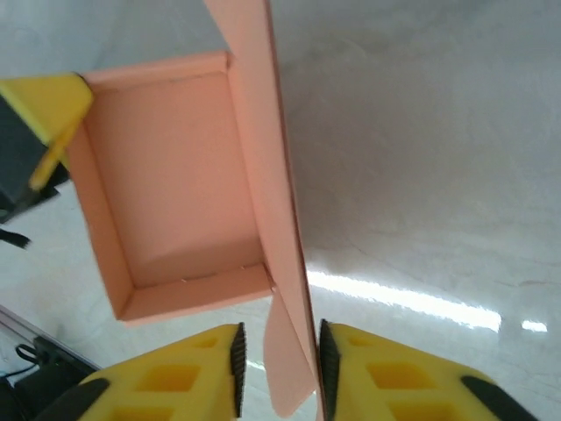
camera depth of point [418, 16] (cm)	17.3
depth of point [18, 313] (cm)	60.7
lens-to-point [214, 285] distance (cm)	24.6
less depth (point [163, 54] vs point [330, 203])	point [330, 203]
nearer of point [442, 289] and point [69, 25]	point [442, 289]
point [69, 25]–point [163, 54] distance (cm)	13.3
